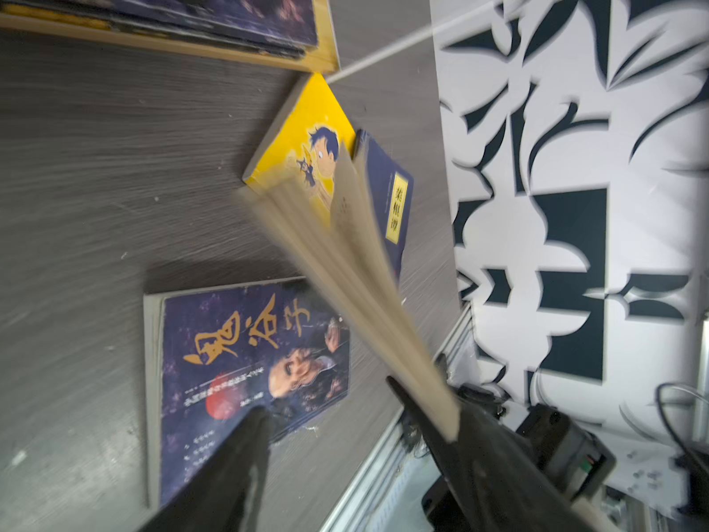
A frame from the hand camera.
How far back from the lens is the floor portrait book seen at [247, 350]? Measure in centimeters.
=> 26 centimeters
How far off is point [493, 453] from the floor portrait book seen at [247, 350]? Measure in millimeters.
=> 224 millimeters
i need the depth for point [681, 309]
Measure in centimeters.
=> 55 centimeters
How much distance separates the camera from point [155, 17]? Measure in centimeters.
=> 16 centimeters
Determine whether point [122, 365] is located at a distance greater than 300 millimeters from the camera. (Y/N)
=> N
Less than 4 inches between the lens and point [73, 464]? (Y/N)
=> N
